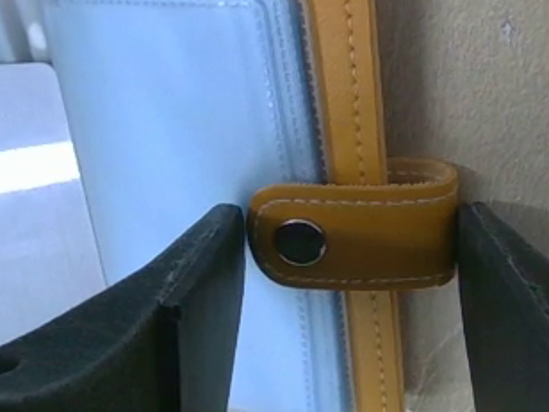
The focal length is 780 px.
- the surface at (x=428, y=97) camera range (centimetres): 14.1
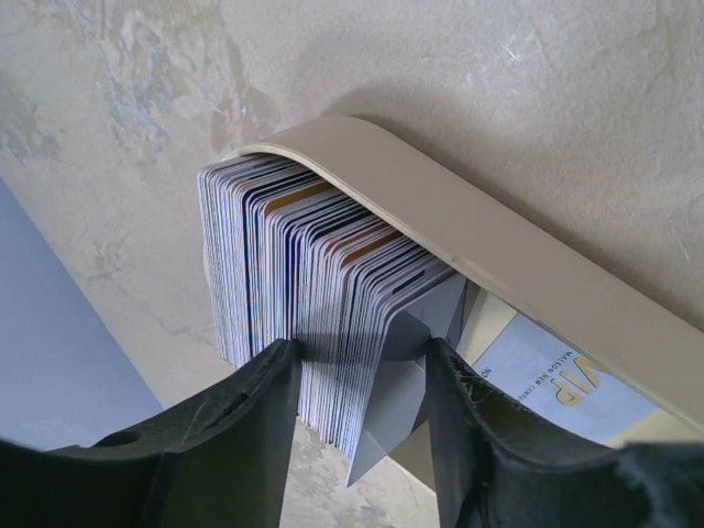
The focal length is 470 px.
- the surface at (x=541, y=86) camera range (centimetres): 12.5
